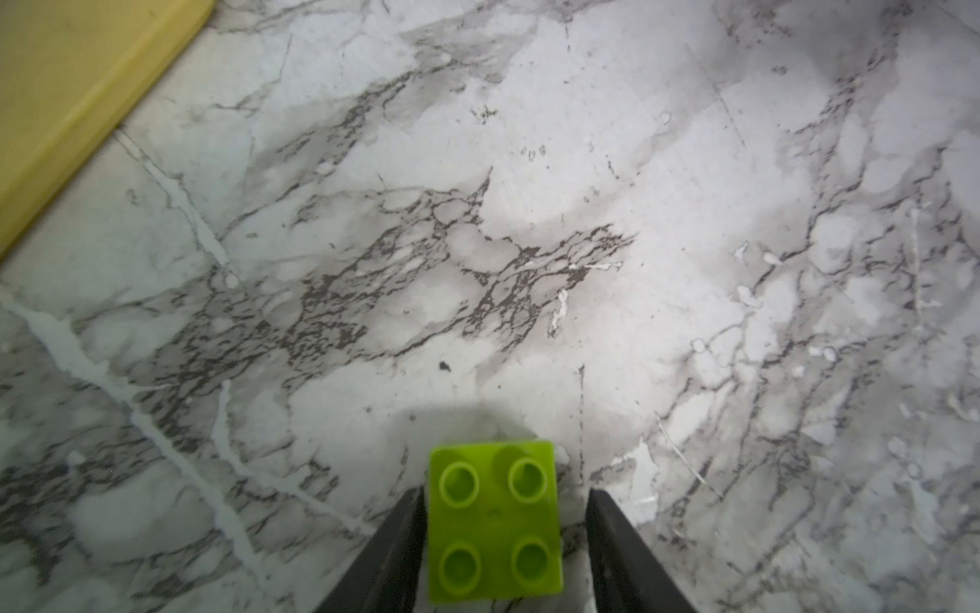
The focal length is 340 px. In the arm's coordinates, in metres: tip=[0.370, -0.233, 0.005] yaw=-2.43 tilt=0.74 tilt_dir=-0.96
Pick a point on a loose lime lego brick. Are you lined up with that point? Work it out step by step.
Loose lime lego brick: at (495, 523)
Spot straight below the gripper: (501, 506)
Offset right in the picture ≈ -0.003 m
Offset up in the picture ≈ 0.001 m
Picture right, in the arm's axes = (cos(yaw), sin(yaw)) = (cos(-2.43), sin(-2.43)) = (-0.757, -0.653)
Picture up, in the arm's axes = (-sin(yaw), cos(yaw)) = (0.653, -0.757)
Move = offset right × picture right + offset up × picture up = -0.003 × (-0.757, -0.653) + 0.001 × (0.653, -0.757) = (0.003, 0.001) m
Goal = tip + move = (0.370, -0.233) + (0.003, 0.001) = (0.373, -0.232) m
Length of the move = √(0.003² + 0.001²) = 0.003 m
Lined up (within 0.02 m)? 0.003 < 0.02, so yes
